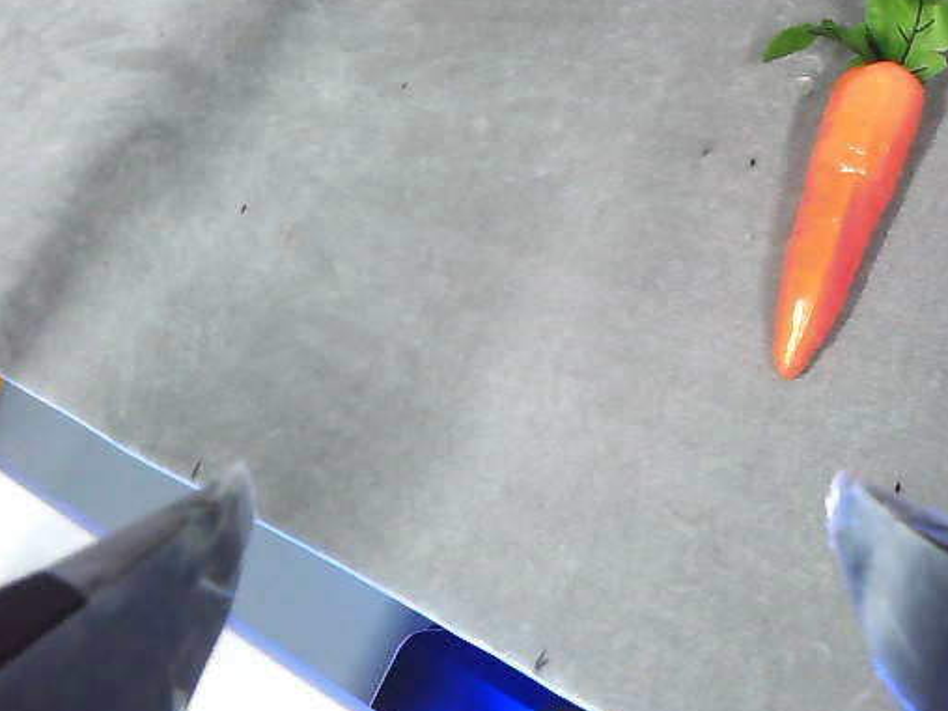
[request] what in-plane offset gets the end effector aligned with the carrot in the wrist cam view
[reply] right: 16.0 centimetres and up: 6.3 centimetres
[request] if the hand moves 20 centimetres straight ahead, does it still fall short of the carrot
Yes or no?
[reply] yes
